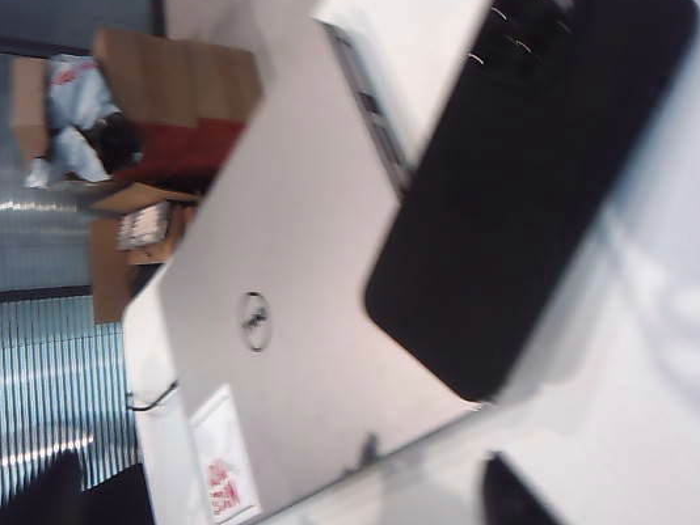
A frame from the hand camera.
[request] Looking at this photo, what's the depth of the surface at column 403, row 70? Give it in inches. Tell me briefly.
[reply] From the lens, the surface at column 403, row 70 is about 11.9 inches away.
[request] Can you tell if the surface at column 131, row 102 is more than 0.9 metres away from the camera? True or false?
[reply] true
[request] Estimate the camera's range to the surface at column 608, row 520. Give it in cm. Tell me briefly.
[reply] The surface at column 608, row 520 appears at a camera distance of 22.4 centimetres.
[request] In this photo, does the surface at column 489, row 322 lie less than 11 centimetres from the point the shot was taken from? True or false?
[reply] false
